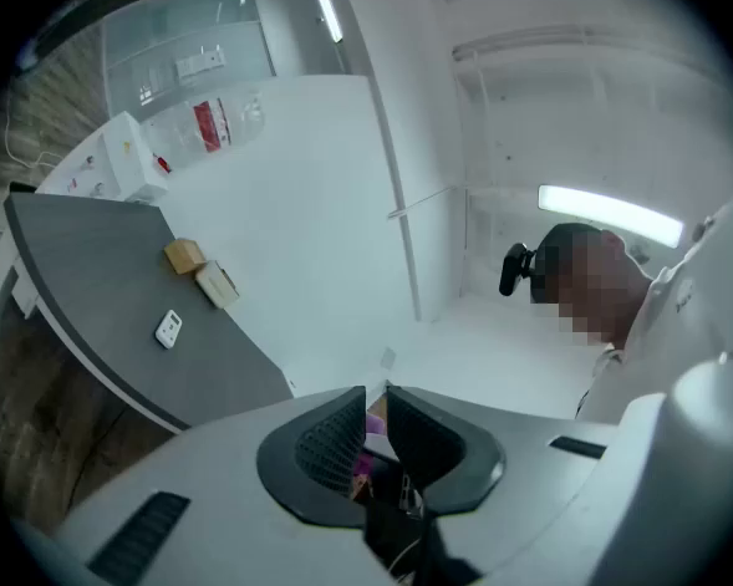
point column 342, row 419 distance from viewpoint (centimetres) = 8
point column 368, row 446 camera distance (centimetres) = 21
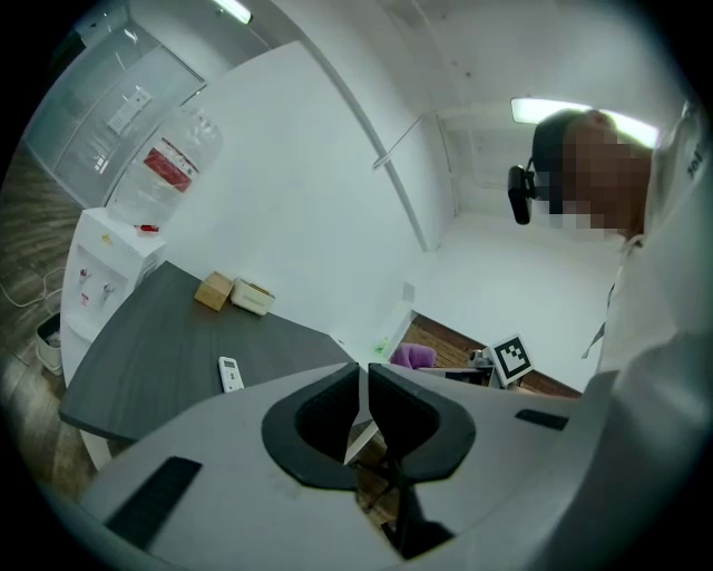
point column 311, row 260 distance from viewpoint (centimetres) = 105
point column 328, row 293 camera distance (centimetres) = 123
